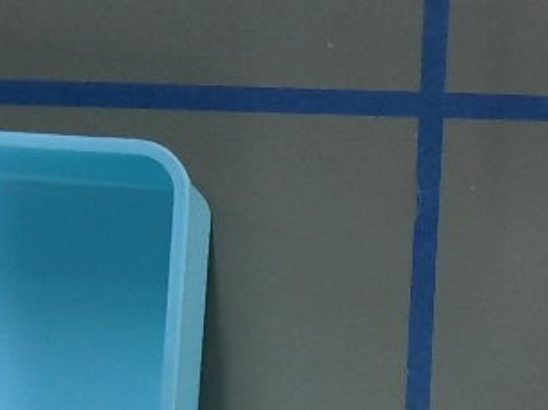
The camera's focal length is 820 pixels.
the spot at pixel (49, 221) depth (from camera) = 351 millimeters.
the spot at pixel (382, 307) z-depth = 342 millimeters.
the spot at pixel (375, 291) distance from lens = 342 millimeters.
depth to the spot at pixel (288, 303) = 344 millimeters.
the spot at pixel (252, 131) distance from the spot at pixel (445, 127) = 80 millimeters.
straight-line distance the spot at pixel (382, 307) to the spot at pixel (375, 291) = 7 millimeters.
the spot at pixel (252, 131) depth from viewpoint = 348 millimeters.
